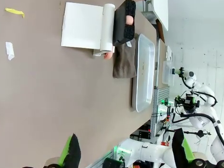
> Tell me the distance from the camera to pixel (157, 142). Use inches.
81.2in
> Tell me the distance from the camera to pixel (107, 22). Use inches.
14.2in
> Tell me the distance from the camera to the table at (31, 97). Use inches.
11.7in
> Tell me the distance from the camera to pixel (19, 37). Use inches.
10.3in
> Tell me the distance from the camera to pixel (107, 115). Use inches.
22.2in
